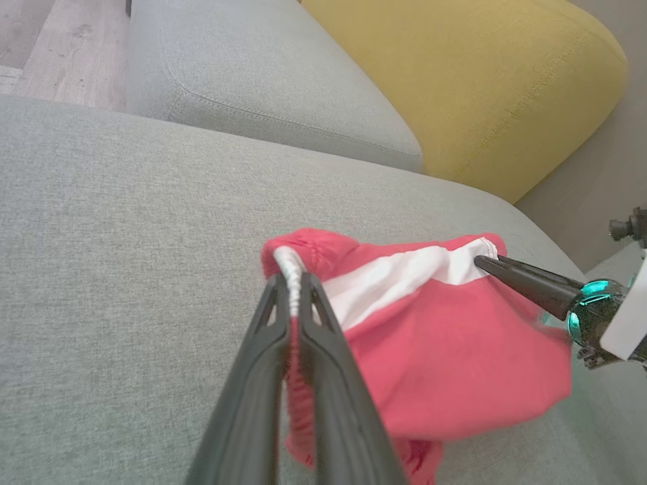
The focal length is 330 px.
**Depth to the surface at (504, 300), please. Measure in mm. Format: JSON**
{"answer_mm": 285}

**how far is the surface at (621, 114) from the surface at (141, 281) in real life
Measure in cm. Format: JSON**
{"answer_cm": 102.8}

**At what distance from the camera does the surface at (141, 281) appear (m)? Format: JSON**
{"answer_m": 0.178}

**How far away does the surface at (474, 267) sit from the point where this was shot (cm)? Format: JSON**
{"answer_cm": 30.5}

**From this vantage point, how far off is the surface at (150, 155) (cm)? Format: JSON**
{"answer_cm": 26.1}

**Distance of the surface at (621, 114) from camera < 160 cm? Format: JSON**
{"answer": true}

